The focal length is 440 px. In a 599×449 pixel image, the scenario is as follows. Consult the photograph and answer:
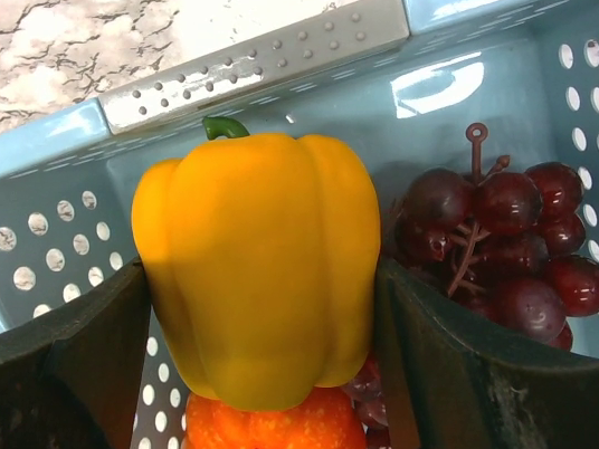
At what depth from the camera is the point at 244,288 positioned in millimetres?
115

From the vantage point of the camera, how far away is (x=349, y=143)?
18.8 cm

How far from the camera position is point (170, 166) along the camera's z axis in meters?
0.128

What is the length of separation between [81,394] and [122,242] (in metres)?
0.118

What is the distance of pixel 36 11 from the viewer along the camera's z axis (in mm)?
187

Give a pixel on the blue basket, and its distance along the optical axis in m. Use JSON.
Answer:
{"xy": [253, 65], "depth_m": 0.106}

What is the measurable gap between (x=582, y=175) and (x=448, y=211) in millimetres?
58

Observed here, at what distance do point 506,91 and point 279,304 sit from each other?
129 millimetres

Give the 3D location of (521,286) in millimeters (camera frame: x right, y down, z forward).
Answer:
(70, 19, 139)

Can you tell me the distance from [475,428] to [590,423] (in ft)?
0.098

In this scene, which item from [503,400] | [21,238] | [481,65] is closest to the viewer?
[503,400]

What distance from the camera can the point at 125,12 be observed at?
18.4cm

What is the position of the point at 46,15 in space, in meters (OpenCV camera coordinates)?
(-0.113, -0.093, 0.187)

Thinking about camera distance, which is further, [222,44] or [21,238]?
[222,44]

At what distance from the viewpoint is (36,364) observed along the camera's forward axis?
7.7cm

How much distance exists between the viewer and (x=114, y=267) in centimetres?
19.4

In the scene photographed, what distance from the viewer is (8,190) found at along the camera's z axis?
14.4 centimetres

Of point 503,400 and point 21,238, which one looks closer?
point 503,400
